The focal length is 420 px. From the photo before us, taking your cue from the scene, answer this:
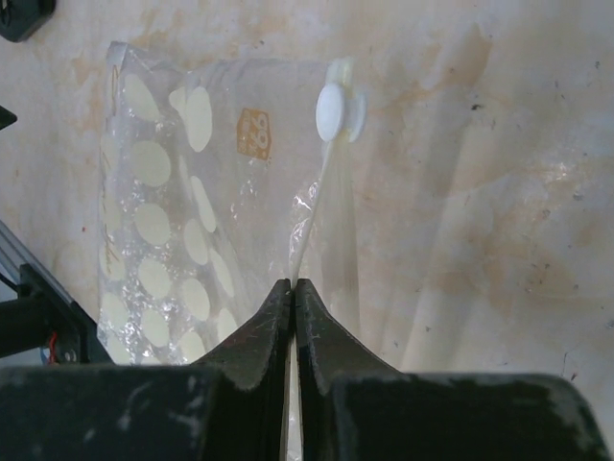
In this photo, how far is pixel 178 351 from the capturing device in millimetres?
300

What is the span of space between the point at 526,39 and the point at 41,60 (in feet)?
1.54

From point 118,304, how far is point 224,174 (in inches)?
7.01

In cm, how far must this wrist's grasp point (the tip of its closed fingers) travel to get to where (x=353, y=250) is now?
5.4

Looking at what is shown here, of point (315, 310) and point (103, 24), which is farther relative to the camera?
point (103, 24)

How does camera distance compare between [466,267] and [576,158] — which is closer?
[576,158]

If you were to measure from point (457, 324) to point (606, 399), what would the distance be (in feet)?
0.17

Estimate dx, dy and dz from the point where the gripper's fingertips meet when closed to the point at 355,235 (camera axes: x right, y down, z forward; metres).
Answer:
(0.027, -0.019, 0.045)

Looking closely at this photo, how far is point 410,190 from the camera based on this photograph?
0.17m

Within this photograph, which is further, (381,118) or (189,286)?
(189,286)

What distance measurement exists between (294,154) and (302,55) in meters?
0.05

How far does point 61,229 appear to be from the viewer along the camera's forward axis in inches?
17.80

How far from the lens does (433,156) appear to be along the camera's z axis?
0.17 metres

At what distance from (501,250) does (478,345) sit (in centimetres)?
3.9

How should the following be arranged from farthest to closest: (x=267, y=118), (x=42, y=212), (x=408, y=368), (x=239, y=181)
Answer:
1. (x=42, y=212)
2. (x=239, y=181)
3. (x=267, y=118)
4. (x=408, y=368)

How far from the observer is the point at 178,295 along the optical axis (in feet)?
0.96

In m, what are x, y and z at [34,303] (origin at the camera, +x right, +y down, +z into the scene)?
(-0.320, 0.085, 0.480)

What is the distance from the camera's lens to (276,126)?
0.687ft

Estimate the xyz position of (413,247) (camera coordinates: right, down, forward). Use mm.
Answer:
(45, 7, 175)

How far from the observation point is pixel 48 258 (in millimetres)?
495

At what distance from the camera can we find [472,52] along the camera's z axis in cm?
15.0

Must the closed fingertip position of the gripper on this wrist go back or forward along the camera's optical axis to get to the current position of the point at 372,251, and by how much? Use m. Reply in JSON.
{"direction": "forward", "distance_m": 0.040}

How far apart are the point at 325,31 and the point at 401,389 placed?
189 millimetres

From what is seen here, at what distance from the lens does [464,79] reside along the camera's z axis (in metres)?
0.15

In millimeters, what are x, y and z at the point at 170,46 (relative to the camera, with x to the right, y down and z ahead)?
(-90, -122, 274)

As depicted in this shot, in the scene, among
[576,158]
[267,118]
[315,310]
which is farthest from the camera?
[267,118]

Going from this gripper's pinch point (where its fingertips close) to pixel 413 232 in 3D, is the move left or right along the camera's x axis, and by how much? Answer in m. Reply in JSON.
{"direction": "right", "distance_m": 0.049}
